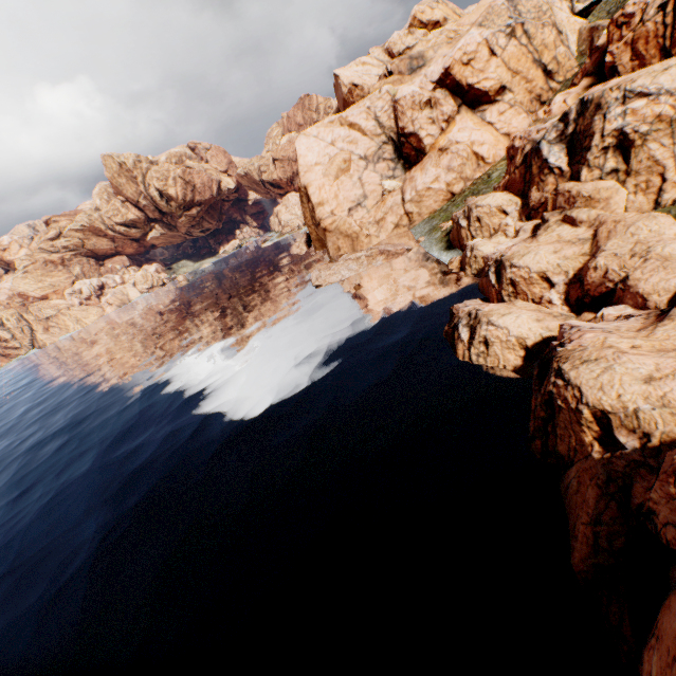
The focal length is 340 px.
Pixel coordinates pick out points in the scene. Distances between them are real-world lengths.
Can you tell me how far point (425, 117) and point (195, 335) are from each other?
47719 millimetres

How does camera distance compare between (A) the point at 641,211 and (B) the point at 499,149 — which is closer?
(A) the point at 641,211

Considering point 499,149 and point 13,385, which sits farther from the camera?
point 13,385

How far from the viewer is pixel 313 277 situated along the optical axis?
142 ft

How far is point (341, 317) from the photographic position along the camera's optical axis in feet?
104

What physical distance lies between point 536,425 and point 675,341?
15.7 feet

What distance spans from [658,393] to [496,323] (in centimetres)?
921

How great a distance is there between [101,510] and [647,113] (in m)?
39.6

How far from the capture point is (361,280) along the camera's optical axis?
128 ft

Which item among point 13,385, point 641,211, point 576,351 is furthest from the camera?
point 13,385

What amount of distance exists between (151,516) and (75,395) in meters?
37.0

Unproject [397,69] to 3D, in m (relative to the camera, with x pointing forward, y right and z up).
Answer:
(59.20, 10.41, 47.11)

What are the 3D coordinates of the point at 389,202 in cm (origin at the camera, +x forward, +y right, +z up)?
(5366, 825, 2151)

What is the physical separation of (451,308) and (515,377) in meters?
7.43

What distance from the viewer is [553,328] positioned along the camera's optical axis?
16.7m

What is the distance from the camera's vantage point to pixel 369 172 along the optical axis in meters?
58.5

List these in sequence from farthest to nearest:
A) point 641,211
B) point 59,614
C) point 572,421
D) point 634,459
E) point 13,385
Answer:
point 13,385 > point 641,211 > point 59,614 > point 572,421 > point 634,459

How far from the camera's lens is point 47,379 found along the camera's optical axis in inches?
2469

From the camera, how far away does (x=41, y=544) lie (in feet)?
65.5

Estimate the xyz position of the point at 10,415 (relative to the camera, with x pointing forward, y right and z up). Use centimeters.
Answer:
(5022, -4850, -1140)

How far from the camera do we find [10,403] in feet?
188

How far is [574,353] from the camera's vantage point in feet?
35.7

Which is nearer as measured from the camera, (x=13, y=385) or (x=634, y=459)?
(x=634, y=459)
